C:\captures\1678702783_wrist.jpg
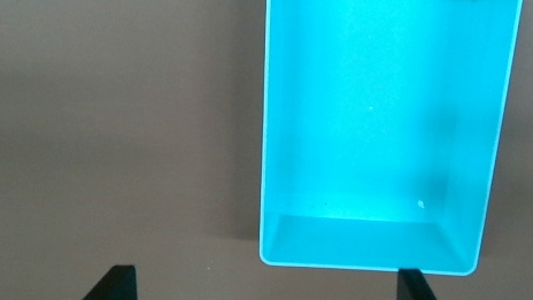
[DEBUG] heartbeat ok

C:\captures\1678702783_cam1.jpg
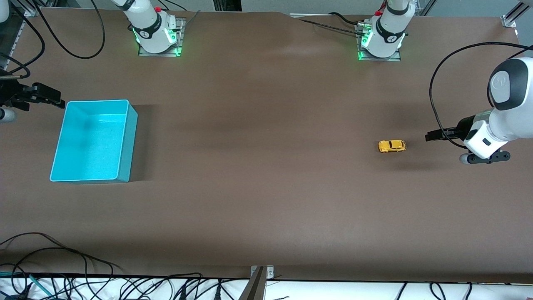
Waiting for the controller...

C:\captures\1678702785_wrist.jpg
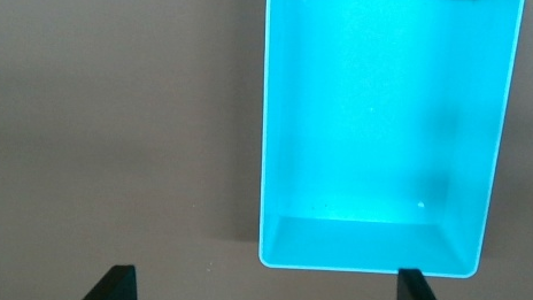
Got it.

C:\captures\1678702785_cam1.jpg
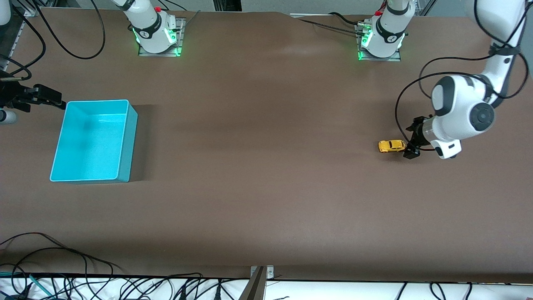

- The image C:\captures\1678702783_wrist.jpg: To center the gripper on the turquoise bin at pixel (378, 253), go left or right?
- right
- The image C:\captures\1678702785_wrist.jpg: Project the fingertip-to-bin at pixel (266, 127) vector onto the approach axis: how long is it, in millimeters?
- ~281 millimeters
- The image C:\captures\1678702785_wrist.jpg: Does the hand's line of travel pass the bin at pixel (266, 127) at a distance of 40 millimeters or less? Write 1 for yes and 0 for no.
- 1
